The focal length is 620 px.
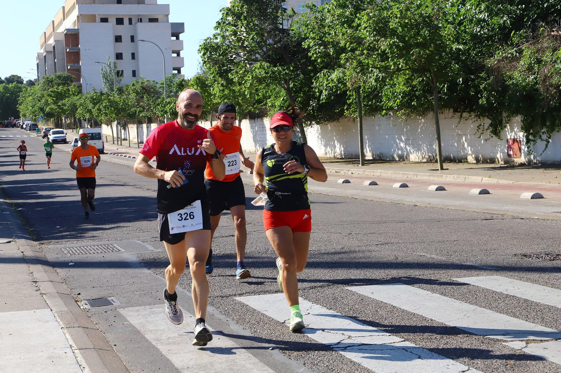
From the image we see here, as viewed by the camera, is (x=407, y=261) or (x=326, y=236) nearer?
(x=407, y=261)

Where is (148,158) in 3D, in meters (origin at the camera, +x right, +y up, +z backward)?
(-1.05, 0.22, -4.91)

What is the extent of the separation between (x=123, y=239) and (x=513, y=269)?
6.20m

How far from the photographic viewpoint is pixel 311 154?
17.9 feet

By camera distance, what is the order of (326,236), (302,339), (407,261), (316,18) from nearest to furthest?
(302,339) < (407,261) < (326,236) < (316,18)

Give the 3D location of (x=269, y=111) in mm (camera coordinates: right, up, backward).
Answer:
(-595, 4151, -34094)

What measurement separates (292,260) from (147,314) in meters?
1.59

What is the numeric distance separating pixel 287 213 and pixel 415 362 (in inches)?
66.2

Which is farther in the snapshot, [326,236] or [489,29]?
[489,29]

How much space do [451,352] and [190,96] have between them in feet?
8.98

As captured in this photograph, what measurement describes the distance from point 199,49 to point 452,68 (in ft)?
41.8

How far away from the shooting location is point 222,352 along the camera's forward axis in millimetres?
4641

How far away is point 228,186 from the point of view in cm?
724

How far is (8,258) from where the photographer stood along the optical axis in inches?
334

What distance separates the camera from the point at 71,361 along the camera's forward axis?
4.33 meters

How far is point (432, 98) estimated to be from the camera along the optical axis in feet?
75.5

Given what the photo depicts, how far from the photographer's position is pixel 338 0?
2509 cm

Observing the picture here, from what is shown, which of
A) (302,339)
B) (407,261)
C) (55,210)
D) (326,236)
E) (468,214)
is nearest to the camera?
(302,339)

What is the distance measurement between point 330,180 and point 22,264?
1520cm

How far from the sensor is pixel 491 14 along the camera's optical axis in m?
21.4

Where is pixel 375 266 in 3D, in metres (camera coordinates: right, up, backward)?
(1.15, -0.98, -7.51)

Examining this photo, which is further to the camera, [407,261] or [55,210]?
[55,210]

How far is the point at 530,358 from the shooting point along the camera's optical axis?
4289mm
